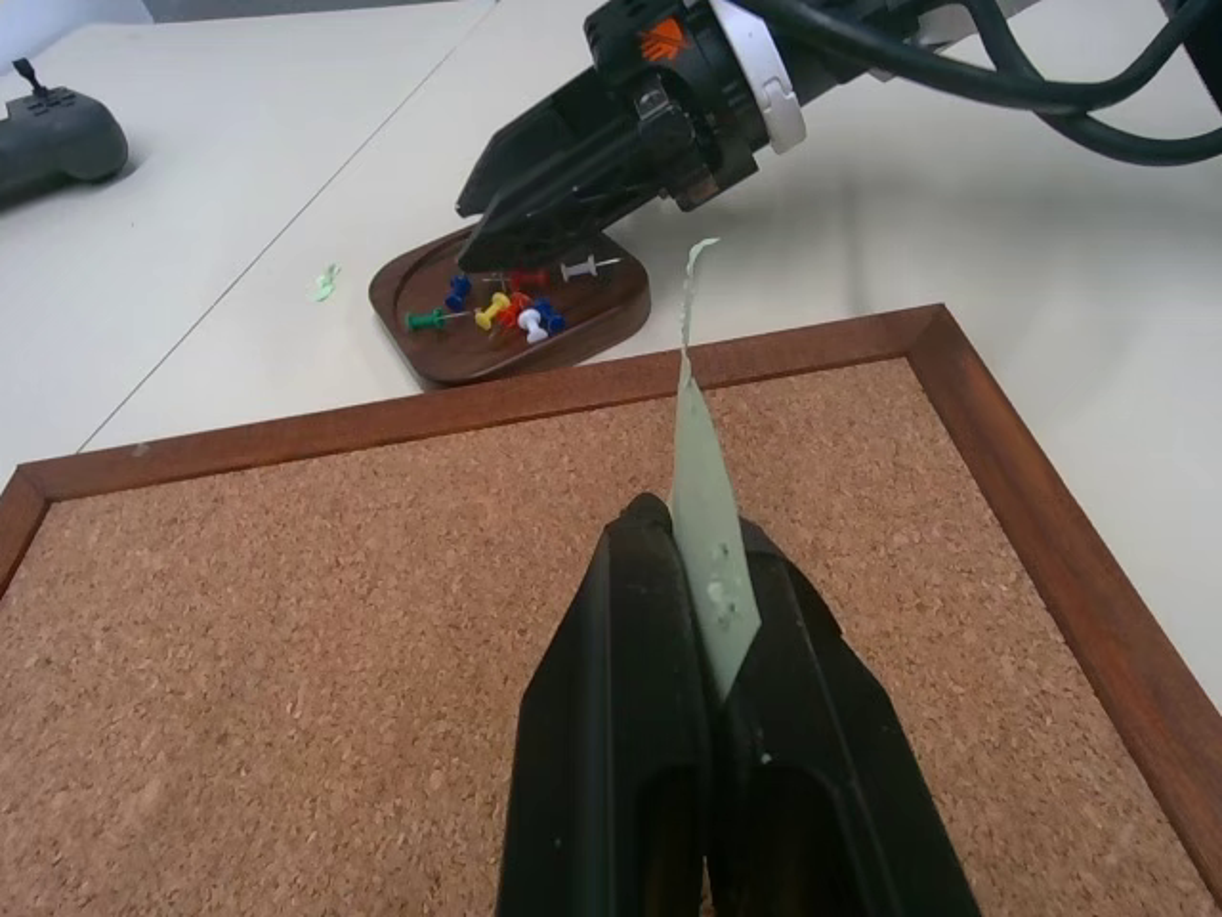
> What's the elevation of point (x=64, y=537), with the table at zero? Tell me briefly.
Its height is 1.5 cm.
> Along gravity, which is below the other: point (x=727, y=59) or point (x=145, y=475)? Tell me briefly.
It's point (x=145, y=475).
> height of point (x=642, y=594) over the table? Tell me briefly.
Its height is 10.2 cm.
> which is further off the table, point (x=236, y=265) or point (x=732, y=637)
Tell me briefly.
It's point (x=732, y=637).
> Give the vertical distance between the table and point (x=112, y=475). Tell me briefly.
Its height is 1.6 cm.
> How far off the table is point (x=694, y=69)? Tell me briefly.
Its height is 7.7 cm.
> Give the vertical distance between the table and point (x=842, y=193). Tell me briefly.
It's 0.0 cm up.
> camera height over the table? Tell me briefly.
It's 16.2 cm up.
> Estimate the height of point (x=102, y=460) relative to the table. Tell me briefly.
It's 1.7 cm up.
